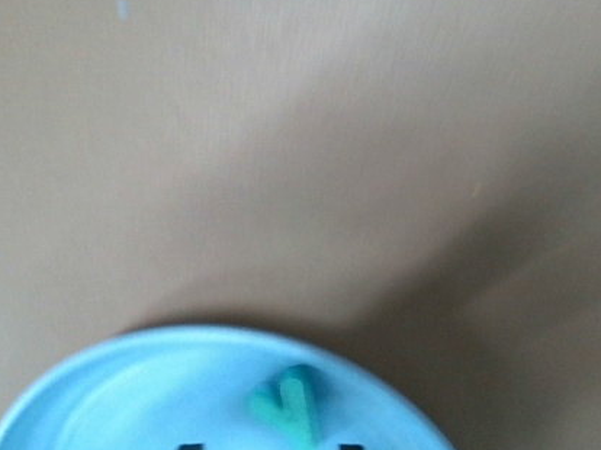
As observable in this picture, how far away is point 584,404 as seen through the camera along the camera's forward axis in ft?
0.639

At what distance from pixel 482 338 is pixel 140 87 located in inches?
5.76

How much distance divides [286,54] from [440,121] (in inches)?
2.13

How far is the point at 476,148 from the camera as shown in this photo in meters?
0.183

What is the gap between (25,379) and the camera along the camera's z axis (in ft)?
0.731

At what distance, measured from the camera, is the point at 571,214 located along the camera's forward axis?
7.20 inches

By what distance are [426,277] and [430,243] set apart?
1.2 cm

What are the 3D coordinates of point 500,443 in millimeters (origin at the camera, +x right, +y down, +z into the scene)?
(74, 81, 201)

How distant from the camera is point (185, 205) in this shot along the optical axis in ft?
0.654

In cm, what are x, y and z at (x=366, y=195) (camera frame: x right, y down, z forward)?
(2.2, -1.0, 19.0)

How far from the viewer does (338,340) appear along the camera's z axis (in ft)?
0.661

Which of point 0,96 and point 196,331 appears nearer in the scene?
point 196,331

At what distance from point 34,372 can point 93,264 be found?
0.055 m

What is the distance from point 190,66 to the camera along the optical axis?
190 mm

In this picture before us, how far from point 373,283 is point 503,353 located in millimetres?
52

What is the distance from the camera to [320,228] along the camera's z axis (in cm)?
19.5

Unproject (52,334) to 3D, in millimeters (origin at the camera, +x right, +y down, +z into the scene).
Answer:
(-96, 43, 217)

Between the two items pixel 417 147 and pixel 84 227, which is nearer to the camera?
pixel 417 147

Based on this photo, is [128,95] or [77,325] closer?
[128,95]

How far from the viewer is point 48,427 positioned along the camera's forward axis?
21.0 centimetres

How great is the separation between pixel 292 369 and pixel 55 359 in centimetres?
9.7
